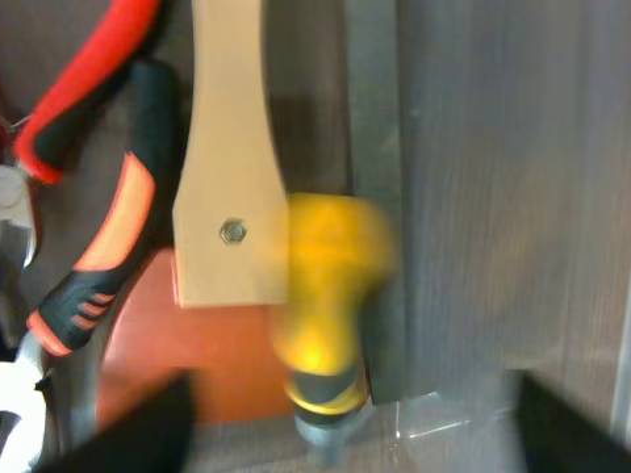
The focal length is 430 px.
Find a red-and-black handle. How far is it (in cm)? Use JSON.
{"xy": [63, 321], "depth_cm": 12.5}
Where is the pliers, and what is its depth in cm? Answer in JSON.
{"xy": [66, 105], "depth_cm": 11.4}
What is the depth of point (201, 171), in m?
0.122
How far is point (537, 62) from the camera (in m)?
0.163
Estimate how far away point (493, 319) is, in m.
0.186
